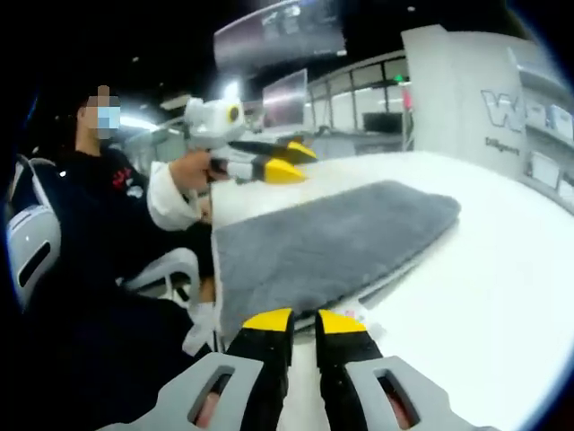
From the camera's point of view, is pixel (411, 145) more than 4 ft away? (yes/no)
yes
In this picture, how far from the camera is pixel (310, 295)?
0.5 ft
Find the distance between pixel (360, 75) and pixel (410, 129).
7.1 ft
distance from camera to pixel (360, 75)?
10.1 ft
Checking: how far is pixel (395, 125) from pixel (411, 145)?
1.4 ft
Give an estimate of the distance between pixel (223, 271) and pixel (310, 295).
0.3 ft
